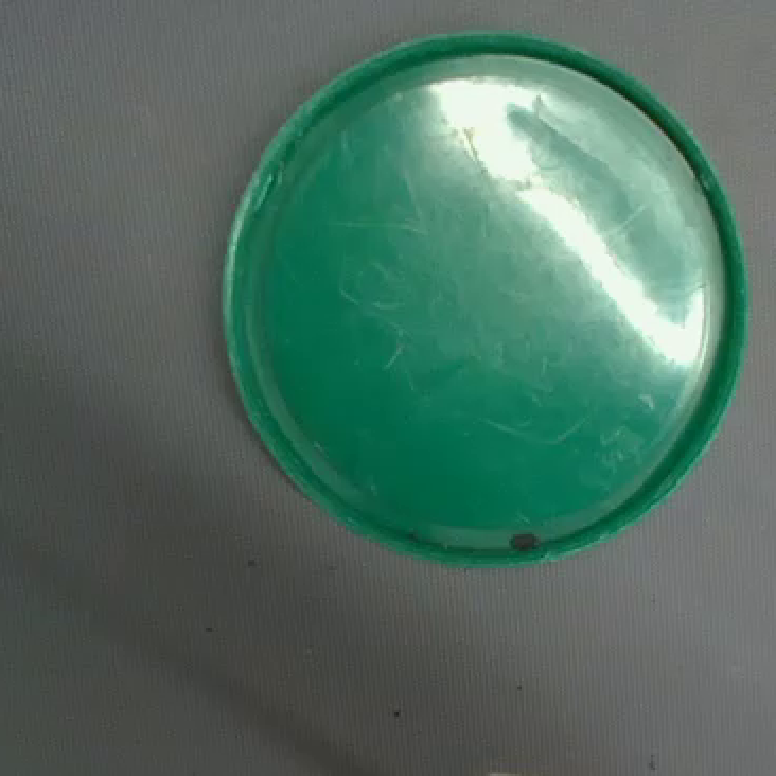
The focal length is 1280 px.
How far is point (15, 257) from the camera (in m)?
0.217
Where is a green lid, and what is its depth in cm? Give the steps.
Position in the image: (484, 287)
Endpoints: (225, 298), (745, 298)
Apparent span = 745 - 225 = 520 px
Actual span ≈ 8.7 cm
Depth = focal length · actual span / apparent span = 1280 · 8.7 / 520 = 21.4 cm
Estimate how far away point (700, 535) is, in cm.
23.1
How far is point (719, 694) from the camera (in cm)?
23.7
